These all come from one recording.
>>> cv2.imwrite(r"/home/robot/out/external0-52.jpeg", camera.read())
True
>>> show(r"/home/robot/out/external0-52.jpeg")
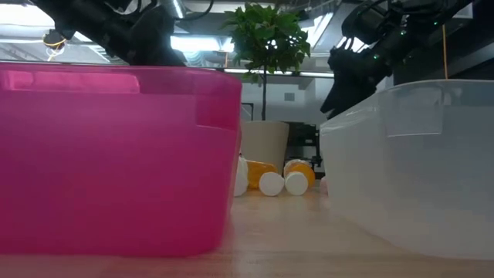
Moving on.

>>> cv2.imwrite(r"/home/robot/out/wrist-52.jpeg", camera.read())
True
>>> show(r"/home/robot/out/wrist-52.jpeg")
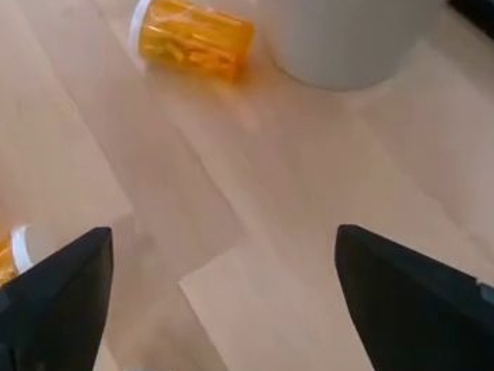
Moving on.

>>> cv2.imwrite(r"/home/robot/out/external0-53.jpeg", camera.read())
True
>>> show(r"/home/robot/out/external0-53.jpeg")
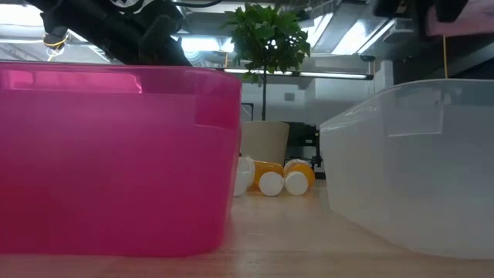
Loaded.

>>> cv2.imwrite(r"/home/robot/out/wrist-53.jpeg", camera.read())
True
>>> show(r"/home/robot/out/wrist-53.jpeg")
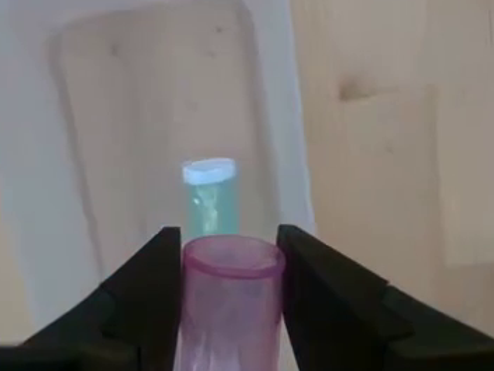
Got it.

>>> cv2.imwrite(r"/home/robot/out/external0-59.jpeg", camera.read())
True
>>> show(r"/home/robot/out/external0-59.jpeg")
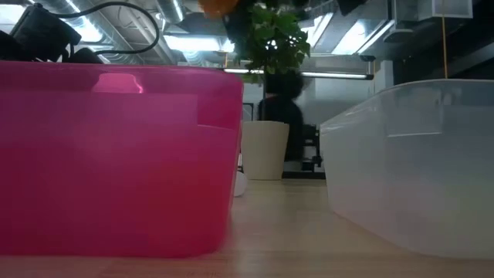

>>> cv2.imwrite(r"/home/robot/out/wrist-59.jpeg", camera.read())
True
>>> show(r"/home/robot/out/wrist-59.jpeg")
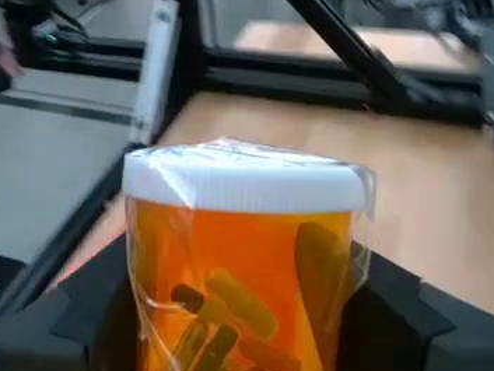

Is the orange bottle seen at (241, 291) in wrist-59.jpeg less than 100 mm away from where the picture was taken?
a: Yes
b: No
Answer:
a: Yes
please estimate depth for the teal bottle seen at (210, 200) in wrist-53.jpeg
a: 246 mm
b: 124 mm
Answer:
a: 246 mm
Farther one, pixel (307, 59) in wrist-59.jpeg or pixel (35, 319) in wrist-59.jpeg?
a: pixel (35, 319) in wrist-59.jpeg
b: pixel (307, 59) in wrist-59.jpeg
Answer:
b: pixel (307, 59) in wrist-59.jpeg
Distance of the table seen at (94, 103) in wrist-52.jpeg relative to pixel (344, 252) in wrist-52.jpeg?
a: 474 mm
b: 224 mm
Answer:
b: 224 mm
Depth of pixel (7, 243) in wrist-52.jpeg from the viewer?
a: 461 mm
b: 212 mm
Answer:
b: 212 mm
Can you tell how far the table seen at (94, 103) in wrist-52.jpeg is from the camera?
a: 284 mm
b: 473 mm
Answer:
a: 284 mm
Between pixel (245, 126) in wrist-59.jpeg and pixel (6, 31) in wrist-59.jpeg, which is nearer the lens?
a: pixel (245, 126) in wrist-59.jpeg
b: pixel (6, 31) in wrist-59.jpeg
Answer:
a: pixel (245, 126) in wrist-59.jpeg
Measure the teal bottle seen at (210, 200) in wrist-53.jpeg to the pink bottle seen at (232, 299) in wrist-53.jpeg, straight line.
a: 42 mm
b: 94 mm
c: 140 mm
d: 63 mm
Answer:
c: 140 mm
